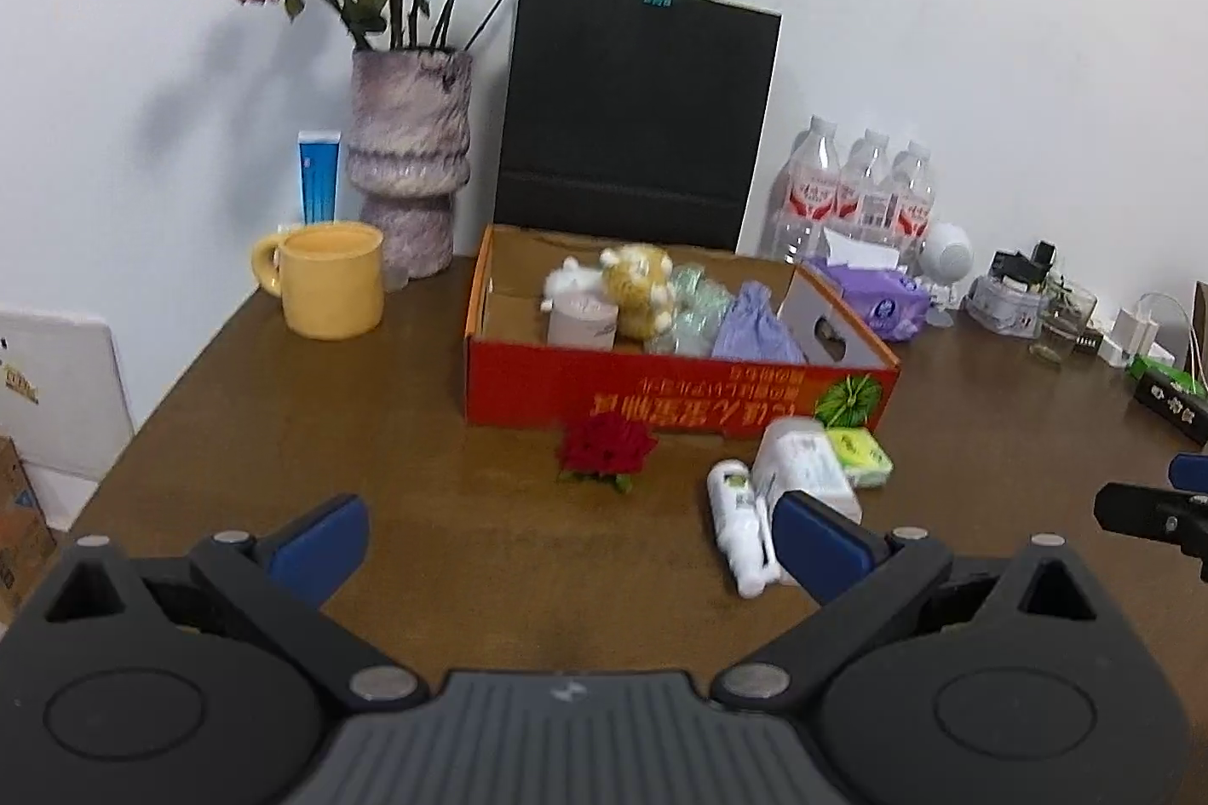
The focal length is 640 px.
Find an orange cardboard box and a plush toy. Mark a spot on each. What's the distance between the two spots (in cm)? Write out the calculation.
Orange cardboard box: pixel (518, 382), depth ≈ 42.7 cm
Plush toy: pixel (636, 274), depth ≈ 50.2 cm
Difference in the image plane ≈ 11.8 cm
Depth difference = 50.2 − 42.7 = 7.5 cm
Straight-line distance = √(difference in the image plane² + depth difference²) = √(11.8² + 7.5²) = 14.0 cm
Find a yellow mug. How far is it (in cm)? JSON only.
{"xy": [329, 278], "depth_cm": 50.3}
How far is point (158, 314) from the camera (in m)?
0.780
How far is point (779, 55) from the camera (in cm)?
67.2
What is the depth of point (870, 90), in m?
0.692
